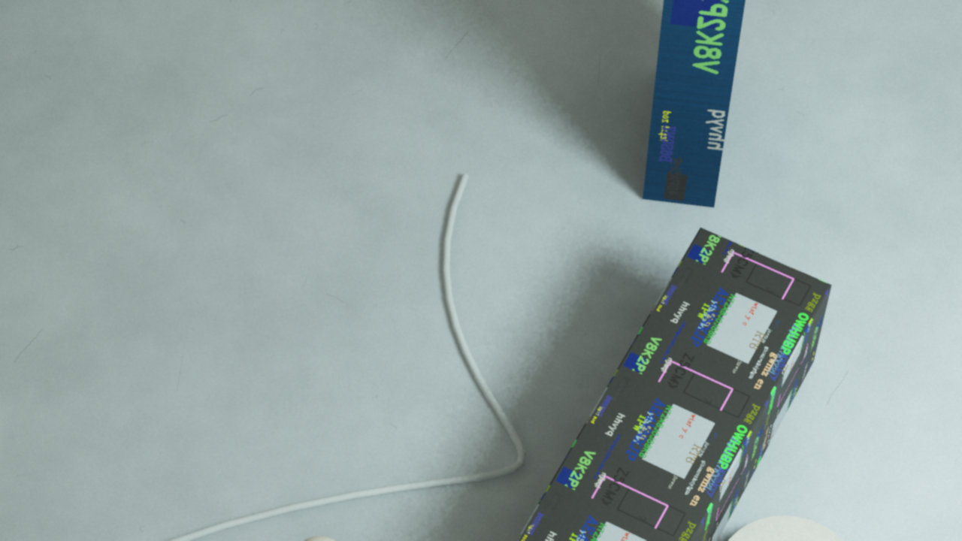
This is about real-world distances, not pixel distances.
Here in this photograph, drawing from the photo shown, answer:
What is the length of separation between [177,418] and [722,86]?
0.293 meters

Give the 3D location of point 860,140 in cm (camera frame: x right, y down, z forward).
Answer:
(18.9, -6.4, 121.3)

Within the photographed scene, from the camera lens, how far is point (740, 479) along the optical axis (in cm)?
107.7

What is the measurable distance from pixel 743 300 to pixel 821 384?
3.22 inches

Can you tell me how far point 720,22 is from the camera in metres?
1.069

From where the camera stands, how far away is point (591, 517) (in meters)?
1.023

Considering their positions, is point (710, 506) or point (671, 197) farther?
point (671, 197)

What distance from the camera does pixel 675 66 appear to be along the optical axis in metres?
1.100

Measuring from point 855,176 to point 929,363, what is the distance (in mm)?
109

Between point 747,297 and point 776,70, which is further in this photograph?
point 776,70

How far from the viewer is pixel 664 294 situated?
1082mm

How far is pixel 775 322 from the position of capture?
1.075 metres

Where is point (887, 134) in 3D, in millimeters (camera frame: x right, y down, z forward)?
(202, -68, 1215)

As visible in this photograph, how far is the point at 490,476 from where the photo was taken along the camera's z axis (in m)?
1.108

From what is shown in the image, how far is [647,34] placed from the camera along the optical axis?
4.094 ft

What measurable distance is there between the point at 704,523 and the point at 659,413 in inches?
2.07

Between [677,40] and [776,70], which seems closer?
[677,40]

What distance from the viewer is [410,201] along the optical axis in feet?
3.912

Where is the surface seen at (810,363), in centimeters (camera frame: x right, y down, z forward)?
(15.3, 4.3, 113.4)

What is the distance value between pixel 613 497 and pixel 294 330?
0.202 metres

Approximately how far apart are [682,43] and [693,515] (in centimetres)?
21.3
